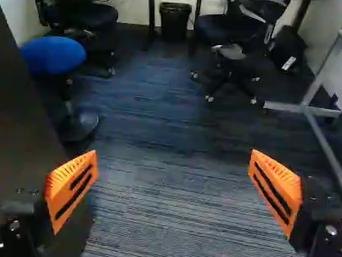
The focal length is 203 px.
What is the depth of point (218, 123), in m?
1.445
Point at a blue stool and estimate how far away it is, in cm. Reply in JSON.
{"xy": [52, 56], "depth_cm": 95.5}
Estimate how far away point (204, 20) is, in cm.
153.2
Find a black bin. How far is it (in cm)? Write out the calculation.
Position in the image: (175, 19)
Opposite edges: (160, 22), (188, 22)
Size in the image = 188 - 160 = 28 px
Actual size ≈ 32.4 cm
Depth = focal length · actual size / size in the image = 203 · 32.4 / 28 = 234.9 cm
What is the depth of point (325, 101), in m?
1.607
